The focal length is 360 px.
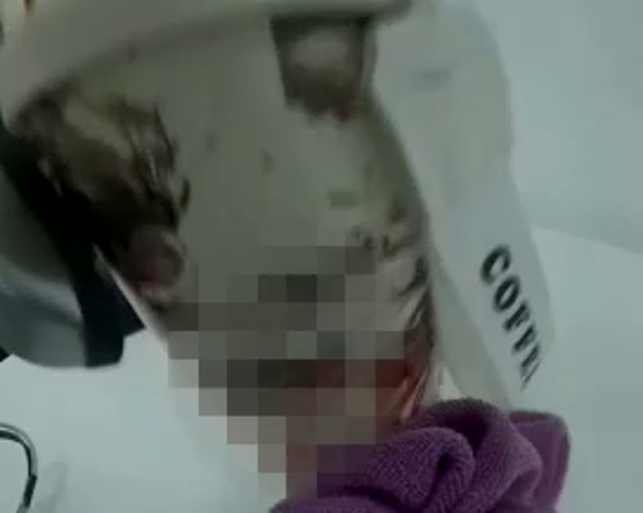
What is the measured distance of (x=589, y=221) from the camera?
30.1 cm

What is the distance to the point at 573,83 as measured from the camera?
27.6 centimetres

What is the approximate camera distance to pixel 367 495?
0.081 m

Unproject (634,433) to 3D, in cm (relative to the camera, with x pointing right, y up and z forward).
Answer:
(18.6, -10.7, 14.3)

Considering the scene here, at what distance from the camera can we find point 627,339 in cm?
19.6

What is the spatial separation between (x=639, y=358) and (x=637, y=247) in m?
0.144

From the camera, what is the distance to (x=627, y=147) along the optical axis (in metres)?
0.247

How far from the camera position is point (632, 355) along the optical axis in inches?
7.21

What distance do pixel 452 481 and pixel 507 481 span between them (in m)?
0.015

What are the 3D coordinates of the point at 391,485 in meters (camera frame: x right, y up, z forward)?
(0.015, -0.059, 0.080)

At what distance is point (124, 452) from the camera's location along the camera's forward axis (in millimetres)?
336

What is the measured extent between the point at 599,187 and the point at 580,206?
3.1 cm

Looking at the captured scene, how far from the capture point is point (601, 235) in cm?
29.3

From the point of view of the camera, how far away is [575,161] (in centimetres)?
29.9

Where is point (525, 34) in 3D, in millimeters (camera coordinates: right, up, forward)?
(187, 237, 301)
